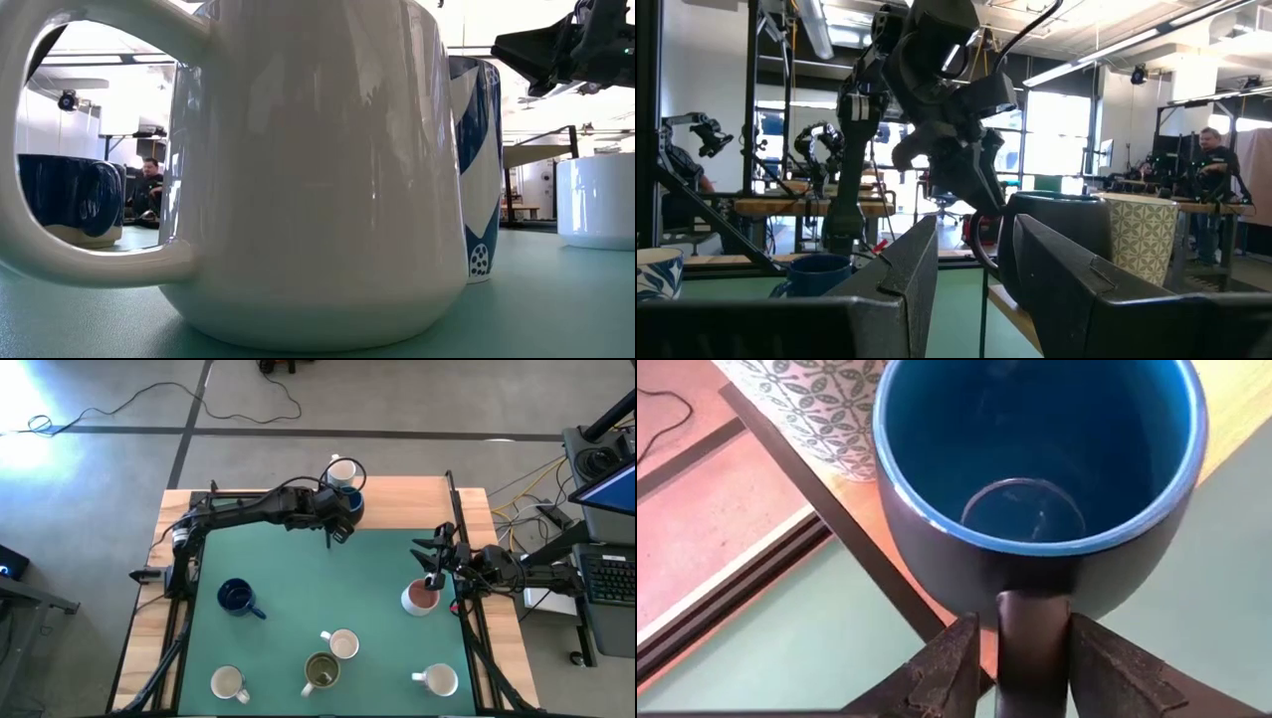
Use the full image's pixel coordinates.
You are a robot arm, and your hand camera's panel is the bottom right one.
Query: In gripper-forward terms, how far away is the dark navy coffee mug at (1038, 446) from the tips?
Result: 57mm
